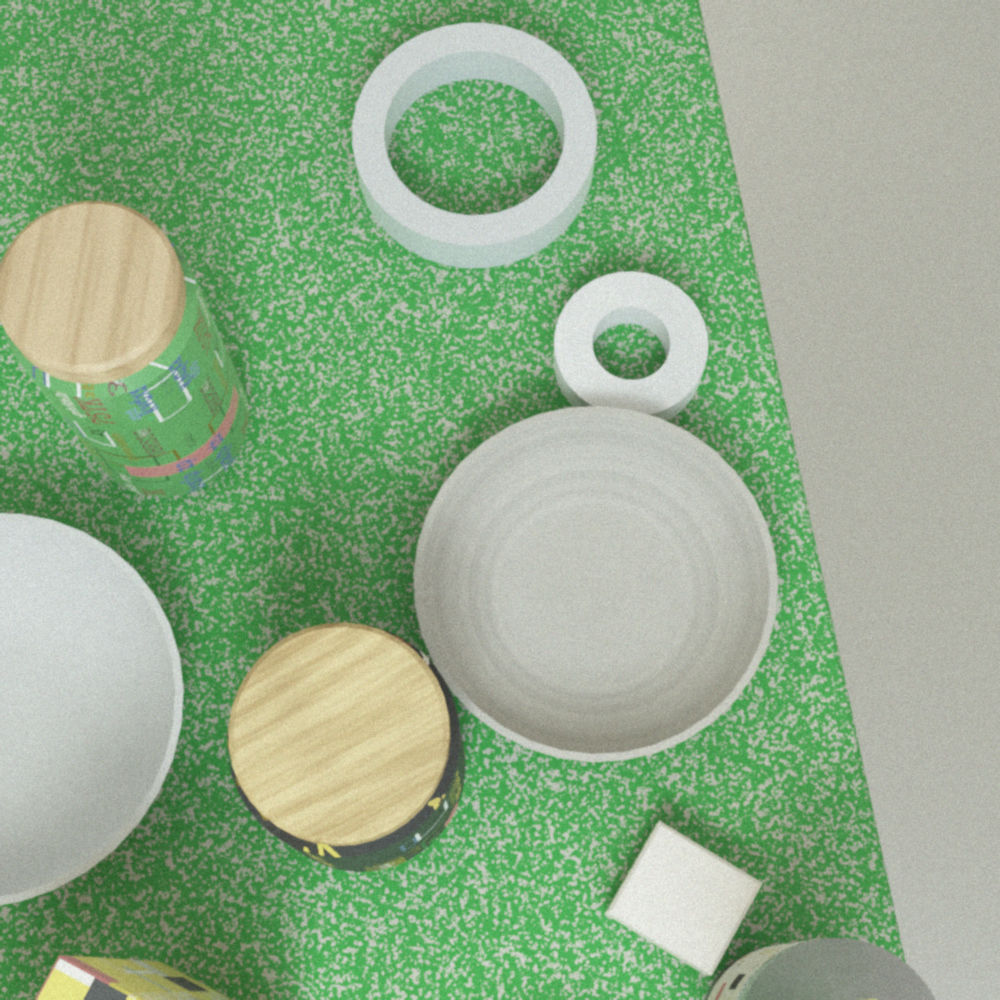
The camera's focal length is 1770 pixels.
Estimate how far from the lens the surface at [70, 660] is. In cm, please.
70.2 centimeters
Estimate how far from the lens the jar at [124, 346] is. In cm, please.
58.1 centimeters
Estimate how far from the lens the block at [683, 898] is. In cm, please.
66.0 centimeters
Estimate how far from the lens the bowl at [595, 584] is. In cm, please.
70.9 centimeters
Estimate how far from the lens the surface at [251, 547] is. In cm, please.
71.8 centimeters
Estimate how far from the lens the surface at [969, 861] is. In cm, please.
133.2 centimeters
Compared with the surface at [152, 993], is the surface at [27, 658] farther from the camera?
Yes
